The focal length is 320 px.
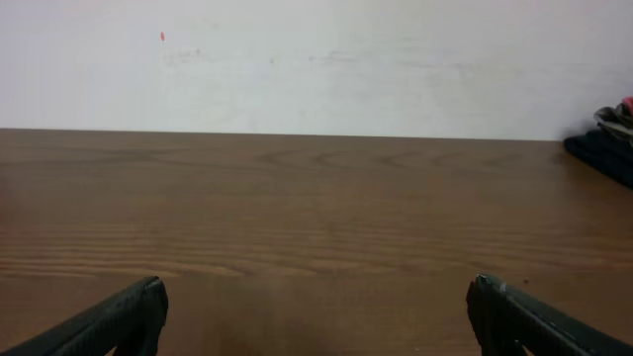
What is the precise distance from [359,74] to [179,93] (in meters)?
0.318

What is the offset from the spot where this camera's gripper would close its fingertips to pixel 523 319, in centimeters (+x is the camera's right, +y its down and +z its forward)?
(4.7, -0.2, -2.4)

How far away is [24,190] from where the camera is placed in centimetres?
40.9

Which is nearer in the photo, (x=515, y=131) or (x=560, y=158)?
(x=560, y=158)

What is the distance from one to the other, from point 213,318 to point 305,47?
437 millimetres

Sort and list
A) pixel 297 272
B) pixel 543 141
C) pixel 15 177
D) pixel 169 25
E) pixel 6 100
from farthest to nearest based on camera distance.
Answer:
pixel 543 141 > pixel 6 100 > pixel 169 25 > pixel 15 177 > pixel 297 272

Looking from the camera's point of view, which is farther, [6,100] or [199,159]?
[6,100]

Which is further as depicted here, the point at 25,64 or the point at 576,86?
the point at 576,86

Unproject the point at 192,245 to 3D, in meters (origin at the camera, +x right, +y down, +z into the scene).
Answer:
(-0.136, 0.072, 0.344)

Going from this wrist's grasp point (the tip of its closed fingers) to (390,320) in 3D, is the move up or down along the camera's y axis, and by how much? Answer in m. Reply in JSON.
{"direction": "down", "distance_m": 0.091}

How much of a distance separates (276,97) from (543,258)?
461mm

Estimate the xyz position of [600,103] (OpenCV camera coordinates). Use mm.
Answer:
(568, -152, 641)

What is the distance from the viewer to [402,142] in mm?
617

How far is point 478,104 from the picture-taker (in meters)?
0.618

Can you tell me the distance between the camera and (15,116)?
55.6 cm

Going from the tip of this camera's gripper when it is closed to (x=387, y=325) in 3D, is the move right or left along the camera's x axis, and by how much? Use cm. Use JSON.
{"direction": "right", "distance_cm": 6.0}

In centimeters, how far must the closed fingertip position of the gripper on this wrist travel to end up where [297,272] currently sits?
23.5

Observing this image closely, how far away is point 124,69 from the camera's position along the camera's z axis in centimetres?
53.2

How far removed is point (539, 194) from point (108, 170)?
2.112 ft

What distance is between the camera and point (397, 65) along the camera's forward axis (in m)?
0.568

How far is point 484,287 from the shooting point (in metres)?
0.088

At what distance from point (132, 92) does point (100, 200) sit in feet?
0.773

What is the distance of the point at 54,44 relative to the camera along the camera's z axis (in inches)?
19.88

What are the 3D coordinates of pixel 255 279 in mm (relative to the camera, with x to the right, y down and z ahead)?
(-61, 97, 311)

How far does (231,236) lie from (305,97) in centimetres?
31.6

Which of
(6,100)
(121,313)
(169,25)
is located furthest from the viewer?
(6,100)

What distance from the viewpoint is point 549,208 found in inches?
17.83
